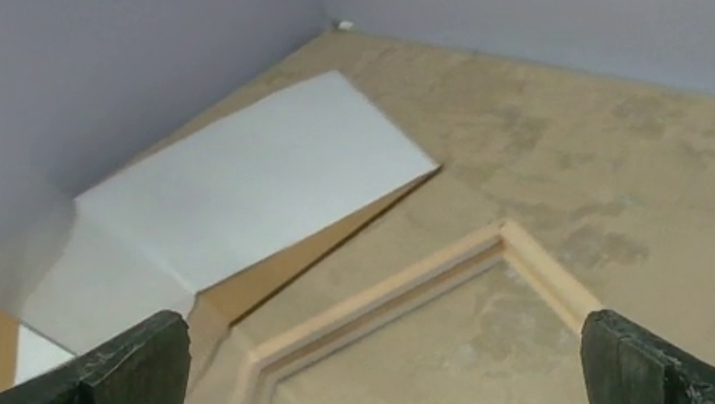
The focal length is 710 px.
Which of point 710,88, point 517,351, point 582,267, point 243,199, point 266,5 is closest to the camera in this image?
point 517,351

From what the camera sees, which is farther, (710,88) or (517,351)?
(710,88)

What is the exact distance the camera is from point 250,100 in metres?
0.888

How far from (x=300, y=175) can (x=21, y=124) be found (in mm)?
356

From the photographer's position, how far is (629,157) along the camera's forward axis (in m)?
0.548

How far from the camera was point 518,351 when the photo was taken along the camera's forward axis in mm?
434

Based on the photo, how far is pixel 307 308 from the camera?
53.6 cm

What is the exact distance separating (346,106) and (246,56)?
259mm

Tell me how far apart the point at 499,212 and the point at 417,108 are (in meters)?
0.209

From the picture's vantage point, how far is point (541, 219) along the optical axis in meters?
0.525

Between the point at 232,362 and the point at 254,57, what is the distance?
0.570 meters

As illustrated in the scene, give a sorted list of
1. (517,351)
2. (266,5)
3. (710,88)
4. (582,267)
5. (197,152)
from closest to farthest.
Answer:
(517,351) → (582,267) → (710,88) → (197,152) → (266,5)

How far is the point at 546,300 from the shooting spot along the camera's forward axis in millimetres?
458

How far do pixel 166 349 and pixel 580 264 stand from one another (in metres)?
0.390

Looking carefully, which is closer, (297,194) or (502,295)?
(502,295)

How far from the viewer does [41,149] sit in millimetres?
841

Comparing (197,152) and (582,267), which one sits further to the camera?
(197,152)

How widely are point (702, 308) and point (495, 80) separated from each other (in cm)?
36.1

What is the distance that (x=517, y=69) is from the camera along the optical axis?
0.717 meters

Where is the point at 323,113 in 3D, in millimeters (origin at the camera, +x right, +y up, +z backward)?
(-36, 95, -780)

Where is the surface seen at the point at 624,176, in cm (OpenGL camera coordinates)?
(20.3, 1.9, -53.1)

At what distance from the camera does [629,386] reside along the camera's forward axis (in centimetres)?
11.7

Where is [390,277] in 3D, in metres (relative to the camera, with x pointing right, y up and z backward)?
(0.023, -0.054, -0.500)
